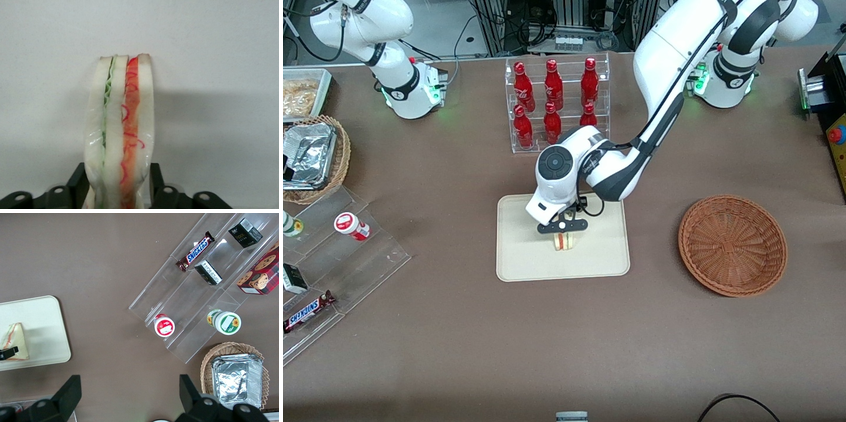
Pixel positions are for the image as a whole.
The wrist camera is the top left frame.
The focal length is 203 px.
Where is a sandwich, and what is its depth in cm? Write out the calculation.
Pixel: (119, 131)
Opposite edges: (85, 141), (153, 141)
Size in pixels = 153 - 85 = 68 px
Actual size: about 4.6 cm
Depth = focal length * actual size / size in pixels = 203 * 4.6 / 68 = 13.7 cm
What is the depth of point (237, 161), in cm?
21.7
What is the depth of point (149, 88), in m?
0.151
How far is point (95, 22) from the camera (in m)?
0.182
